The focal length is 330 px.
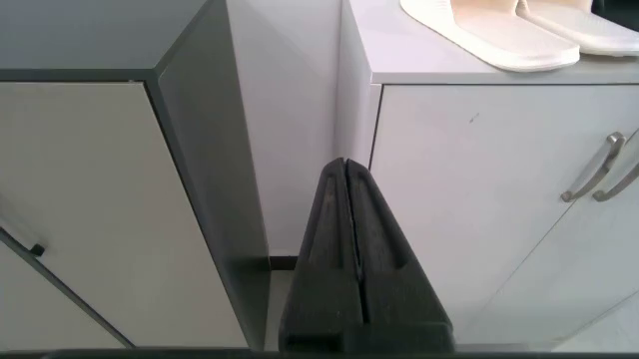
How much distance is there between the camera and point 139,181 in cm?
32.2

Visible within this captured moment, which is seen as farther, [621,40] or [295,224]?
[295,224]

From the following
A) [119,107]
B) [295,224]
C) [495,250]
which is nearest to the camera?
[119,107]

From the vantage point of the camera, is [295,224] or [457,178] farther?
[295,224]

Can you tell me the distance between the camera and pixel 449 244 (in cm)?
47.7

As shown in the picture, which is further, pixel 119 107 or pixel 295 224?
pixel 295 224

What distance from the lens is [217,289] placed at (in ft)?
1.566

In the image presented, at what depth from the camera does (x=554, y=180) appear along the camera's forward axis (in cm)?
38.9

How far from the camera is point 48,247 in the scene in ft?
1.271

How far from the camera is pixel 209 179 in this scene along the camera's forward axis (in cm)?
38.5

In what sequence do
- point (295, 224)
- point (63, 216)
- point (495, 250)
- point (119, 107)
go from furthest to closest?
1. point (295, 224)
2. point (495, 250)
3. point (63, 216)
4. point (119, 107)

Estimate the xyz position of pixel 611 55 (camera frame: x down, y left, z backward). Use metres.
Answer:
(-0.126, -0.285, -0.315)

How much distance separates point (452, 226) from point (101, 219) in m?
0.434

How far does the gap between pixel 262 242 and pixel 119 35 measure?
1.782 feet

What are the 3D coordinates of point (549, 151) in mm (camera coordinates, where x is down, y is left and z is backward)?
(-36, -254, -357)

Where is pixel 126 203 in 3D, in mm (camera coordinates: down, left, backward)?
(21, 203, -342)

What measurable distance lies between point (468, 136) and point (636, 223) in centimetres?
32.7

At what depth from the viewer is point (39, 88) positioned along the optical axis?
25.2cm

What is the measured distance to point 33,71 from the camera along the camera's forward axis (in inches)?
10.09

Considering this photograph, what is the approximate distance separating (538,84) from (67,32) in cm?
45.2

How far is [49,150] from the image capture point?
0.291m

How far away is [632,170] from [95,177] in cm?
58.4

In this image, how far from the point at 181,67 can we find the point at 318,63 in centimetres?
28.6
